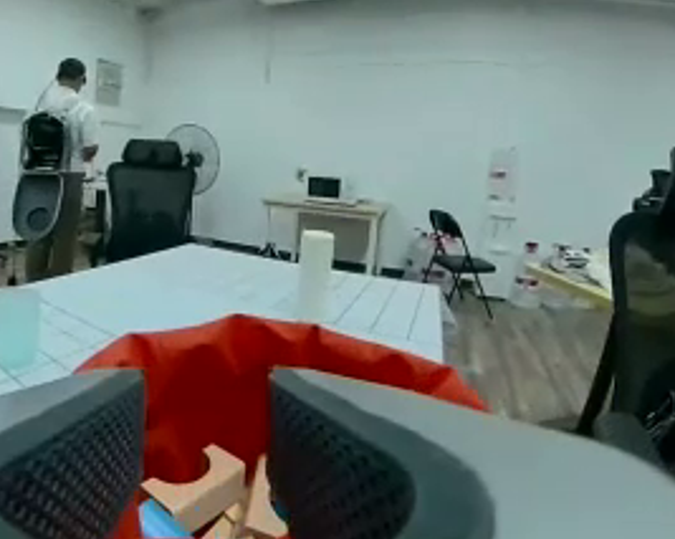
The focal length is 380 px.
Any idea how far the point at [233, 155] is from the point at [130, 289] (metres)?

Going straight from the point at [233, 155] to the point at [130, 289] covers 3.78 m.

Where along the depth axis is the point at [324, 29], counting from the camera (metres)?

In camera coordinates, the point at [324, 29] has a depth of 3.74 m.

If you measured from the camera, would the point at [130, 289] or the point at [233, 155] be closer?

Out of the point at [130, 289] and the point at [233, 155], closest to the camera is the point at [130, 289].

